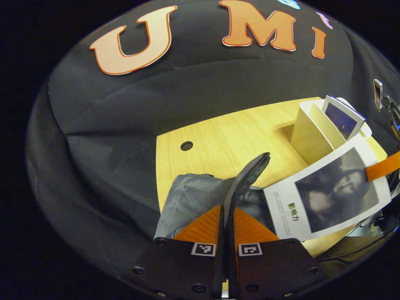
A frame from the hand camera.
Along the camera's viewing axis, the bookshelf near [308, 133] is 0.348 m out.
The photo places the grey schoolbag near [191, 193] at a depth of 0.362 m.
As far as I can tell, the spot at pixel [317, 127] is 0.290 m from the camera.
